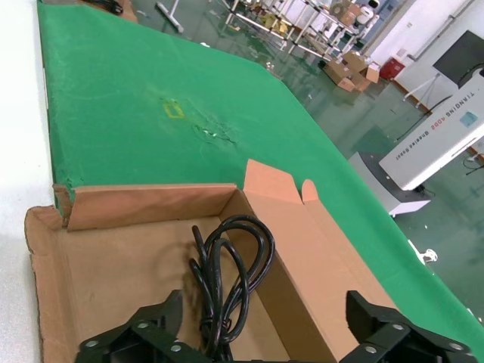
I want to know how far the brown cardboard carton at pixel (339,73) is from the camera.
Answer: 177.5 in
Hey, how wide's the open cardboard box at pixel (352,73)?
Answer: 21.2 in
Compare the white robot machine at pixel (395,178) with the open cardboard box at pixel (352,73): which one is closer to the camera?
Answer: the white robot machine
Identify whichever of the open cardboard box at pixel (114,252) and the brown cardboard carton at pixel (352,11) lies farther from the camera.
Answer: the brown cardboard carton
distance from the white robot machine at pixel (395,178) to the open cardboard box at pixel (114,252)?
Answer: 90.2 in
